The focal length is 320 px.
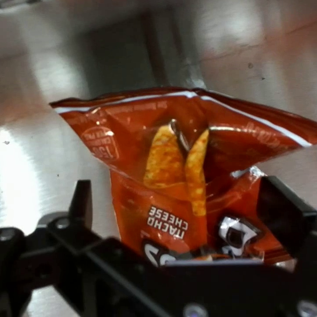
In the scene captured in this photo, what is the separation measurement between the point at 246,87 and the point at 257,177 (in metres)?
0.056

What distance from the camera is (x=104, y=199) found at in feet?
0.692

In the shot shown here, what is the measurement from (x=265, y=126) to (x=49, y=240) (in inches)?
4.13

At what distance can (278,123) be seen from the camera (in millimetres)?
154

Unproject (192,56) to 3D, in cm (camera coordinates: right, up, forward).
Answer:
(2.0, 6.2, 20.0)

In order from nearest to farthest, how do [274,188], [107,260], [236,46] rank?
[107,260] → [274,188] → [236,46]

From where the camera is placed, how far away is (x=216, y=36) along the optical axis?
19.9 centimetres

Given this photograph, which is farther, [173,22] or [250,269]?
[173,22]

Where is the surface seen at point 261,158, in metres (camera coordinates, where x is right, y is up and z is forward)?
(0.048, 0.000, 0.160)

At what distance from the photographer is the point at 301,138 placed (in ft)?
0.505

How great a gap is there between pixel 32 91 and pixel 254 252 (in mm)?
160

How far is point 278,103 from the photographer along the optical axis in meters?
0.211

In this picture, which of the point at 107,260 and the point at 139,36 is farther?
the point at 139,36

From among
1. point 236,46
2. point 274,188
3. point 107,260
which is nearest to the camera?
point 107,260

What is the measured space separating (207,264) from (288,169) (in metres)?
0.140

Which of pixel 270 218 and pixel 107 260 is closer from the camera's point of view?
pixel 107 260

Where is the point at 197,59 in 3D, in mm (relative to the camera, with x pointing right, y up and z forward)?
(23, 60, 201)

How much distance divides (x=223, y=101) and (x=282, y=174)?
9.0cm

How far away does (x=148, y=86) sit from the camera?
0.201 m

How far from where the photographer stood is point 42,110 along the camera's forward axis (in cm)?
19.6

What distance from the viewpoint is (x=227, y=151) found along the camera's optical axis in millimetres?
158

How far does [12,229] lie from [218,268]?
0.226ft

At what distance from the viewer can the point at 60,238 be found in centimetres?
10.4
